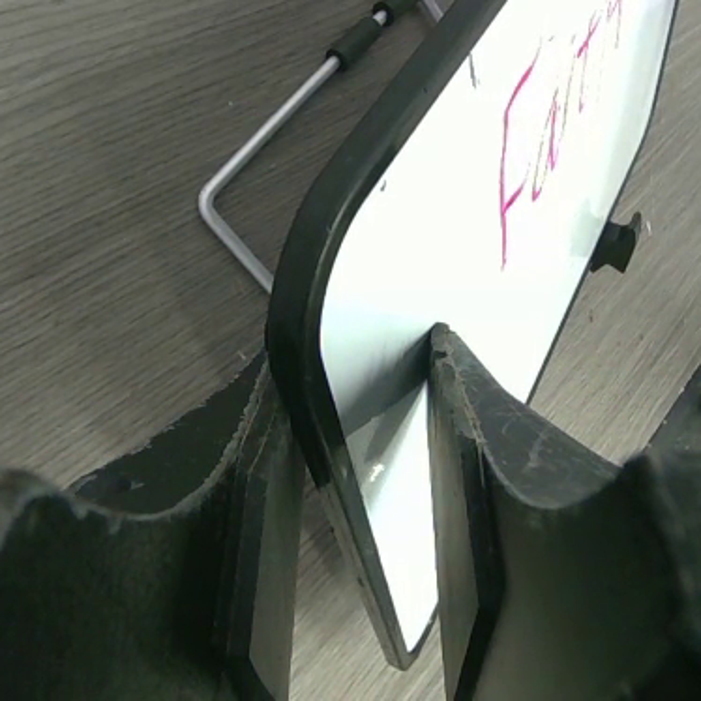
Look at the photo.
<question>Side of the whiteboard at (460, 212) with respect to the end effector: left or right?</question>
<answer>right</answer>
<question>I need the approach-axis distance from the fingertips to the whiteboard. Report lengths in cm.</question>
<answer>1.2</answer>
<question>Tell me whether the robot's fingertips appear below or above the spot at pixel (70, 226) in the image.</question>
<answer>below</answer>
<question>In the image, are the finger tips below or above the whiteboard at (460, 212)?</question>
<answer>below</answer>
